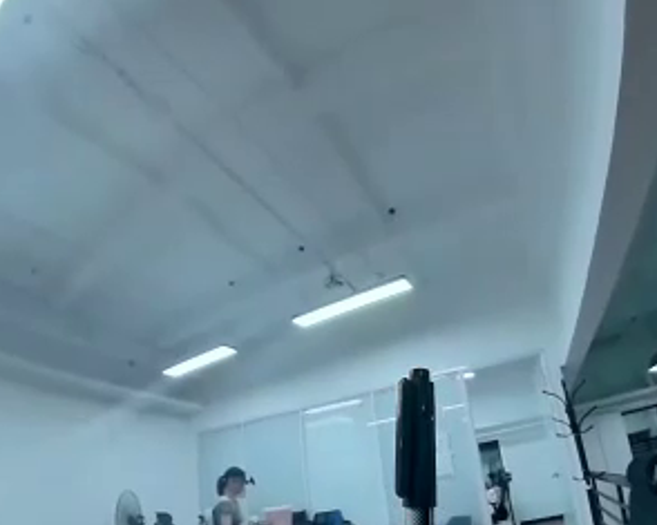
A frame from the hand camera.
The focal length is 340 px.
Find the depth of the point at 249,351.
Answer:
538.6 cm
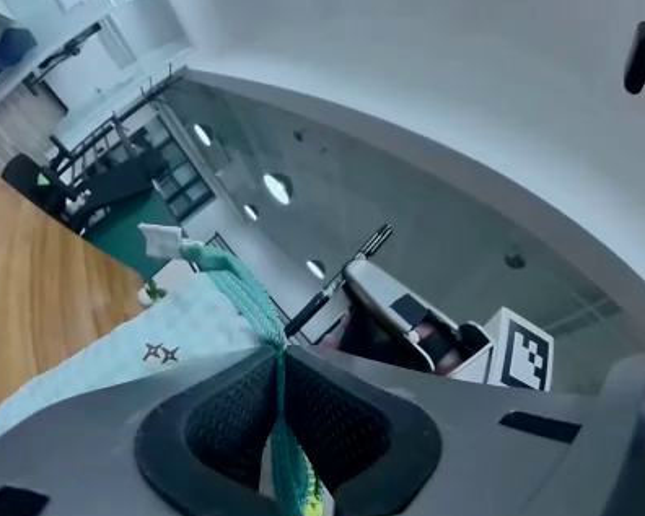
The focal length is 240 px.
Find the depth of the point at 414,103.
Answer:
128.2 cm
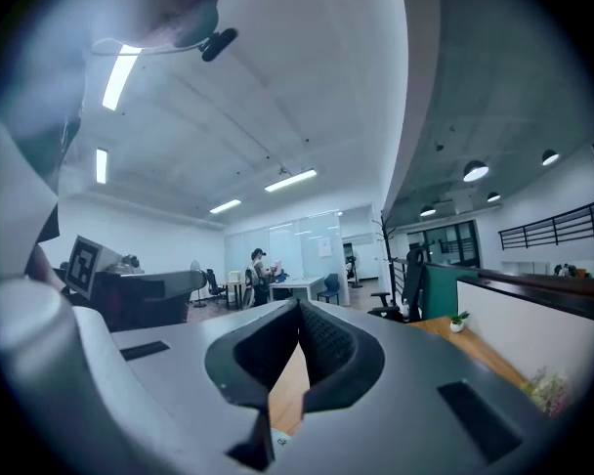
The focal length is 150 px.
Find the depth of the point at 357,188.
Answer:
364.2 cm
